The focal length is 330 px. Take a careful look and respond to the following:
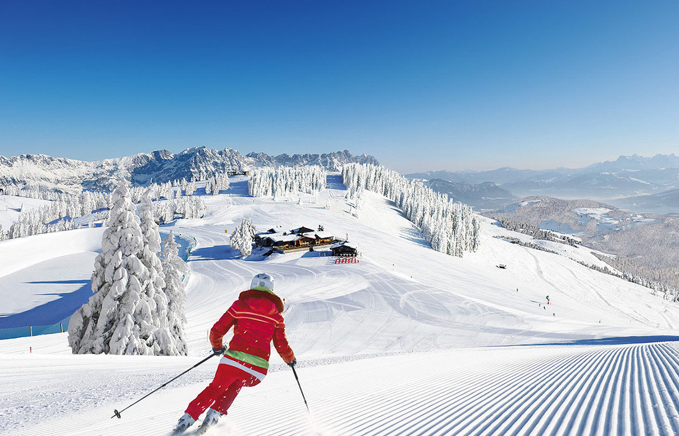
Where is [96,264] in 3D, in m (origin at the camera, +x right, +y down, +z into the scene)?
(-12.22, 2.37, 16.82)

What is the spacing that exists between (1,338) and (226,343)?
12.6m

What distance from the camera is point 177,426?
393 centimetres

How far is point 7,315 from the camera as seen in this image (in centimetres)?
3217

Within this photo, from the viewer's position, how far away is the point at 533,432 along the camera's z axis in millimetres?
4298

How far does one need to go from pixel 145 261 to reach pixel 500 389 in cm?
1741

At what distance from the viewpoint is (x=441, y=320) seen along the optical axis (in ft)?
106

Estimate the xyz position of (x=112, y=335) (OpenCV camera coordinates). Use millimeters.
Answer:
(-11076, 5757, 16359)

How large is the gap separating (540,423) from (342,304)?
30.4 m

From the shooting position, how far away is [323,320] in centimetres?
3012

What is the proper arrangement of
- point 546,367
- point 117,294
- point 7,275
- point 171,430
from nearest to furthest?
point 171,430, point 546,367, point 117,294, point 7,275

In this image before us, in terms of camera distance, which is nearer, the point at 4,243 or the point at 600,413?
the point at 600,413

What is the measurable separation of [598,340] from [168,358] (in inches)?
1270

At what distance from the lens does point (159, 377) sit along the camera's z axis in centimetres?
854

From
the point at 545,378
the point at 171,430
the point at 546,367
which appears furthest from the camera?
the point at 546,367

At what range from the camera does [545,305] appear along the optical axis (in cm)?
4409

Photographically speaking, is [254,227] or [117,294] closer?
[117,294]

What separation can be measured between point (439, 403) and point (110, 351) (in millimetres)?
16346

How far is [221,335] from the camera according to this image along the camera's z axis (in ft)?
15.2

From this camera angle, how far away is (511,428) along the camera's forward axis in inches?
176

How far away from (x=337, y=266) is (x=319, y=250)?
41.6 feet

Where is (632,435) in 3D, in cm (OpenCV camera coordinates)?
(358, 267, 399)

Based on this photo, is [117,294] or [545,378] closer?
[545,378]
